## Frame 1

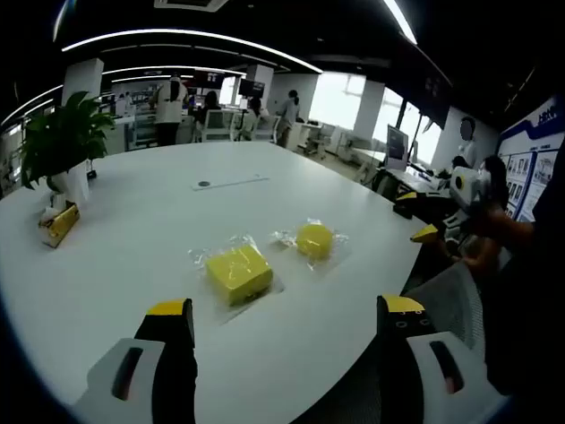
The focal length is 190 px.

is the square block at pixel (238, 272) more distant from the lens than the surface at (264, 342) Yep.
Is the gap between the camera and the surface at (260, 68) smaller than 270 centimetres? Nope.
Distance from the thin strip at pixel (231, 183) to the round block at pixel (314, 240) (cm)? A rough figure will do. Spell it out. Thirty-six centimetres.
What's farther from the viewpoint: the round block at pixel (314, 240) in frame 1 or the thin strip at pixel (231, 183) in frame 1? The thin strip.
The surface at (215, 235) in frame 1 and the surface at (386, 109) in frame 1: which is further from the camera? The surface at (386, 109) in frame 1.
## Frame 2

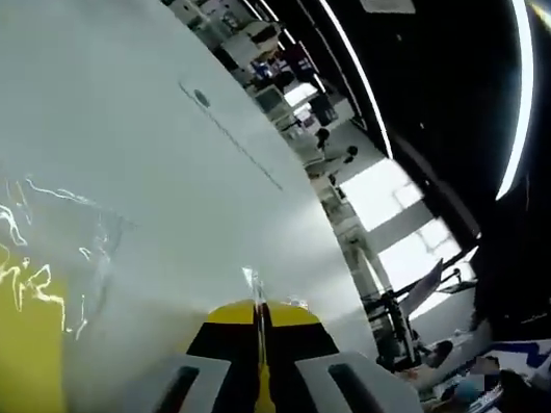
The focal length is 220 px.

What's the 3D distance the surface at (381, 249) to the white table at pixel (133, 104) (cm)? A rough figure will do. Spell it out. Four hundred ninety-seven centimetres.
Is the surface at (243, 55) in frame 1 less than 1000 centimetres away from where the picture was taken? Yep.
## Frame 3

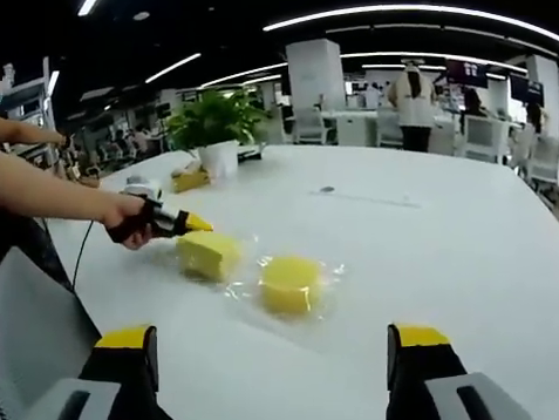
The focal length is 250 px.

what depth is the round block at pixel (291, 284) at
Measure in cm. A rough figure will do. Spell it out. Twenty-eight centimetres.
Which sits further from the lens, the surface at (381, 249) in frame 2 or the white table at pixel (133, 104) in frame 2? The surface at (381, 249) in frame 2.
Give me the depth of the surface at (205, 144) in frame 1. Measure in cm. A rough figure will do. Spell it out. One hundred one centimetres.
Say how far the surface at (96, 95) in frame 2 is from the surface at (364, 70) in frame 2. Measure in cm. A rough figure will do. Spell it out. Four hundred sixty-five centimetres.
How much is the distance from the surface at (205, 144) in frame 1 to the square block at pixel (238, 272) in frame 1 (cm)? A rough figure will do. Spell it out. Ninety-eight centimetres.
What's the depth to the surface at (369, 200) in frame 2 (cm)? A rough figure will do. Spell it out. Five hundred six centimetres.
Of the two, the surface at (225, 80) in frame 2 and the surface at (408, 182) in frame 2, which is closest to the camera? The surface at (225, 80) in frame 2.
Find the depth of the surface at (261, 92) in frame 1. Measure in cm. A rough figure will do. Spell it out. Three hundred thirty centimetres.
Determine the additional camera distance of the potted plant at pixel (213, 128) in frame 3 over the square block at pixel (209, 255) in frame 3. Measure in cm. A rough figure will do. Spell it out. Forty-three centimetres.
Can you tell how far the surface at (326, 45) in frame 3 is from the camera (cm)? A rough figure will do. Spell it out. Four hundred sixty-three centimetres.
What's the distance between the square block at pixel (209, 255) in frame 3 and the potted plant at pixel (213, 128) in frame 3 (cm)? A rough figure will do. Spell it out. Fifty-six centimetres.
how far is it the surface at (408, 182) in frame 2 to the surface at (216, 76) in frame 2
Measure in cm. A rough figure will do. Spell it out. Five hundred forty-eight centimetres.
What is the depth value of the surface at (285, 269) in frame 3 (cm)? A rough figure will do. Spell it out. Thirty-one centimetres.
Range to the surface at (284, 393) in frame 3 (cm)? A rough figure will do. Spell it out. Nineteen centimetres.
